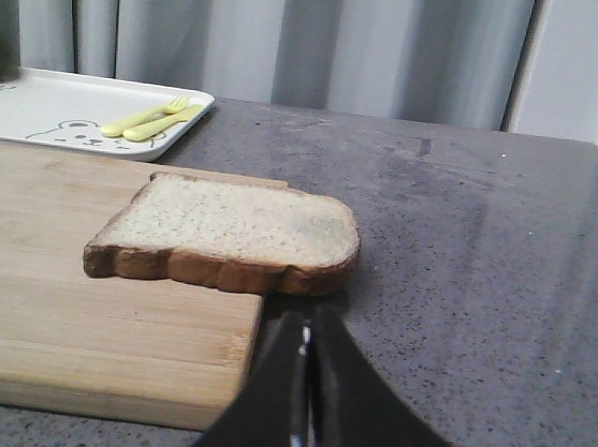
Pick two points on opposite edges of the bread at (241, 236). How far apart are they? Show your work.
Actual size ≈ 13.7 cm
Edges: (107, 222), (358, 249)
Apparent size = √((358 − 107)² + (249 − 222)²) = 252 px
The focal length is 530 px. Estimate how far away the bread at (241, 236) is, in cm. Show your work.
Distance from the camera = focal length × actual size ÷ apparent size = 530 × 13.7 ÷ 252 = 28.8 cm
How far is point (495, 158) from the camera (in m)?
0.61
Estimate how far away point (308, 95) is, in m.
0.75
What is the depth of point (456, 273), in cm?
34.6
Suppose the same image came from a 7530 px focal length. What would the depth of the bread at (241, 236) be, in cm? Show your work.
Distance from the camera = focal length × actual size ÷ apparent size = 7530 × 13.7 ÷ 252 = 409.4 cm
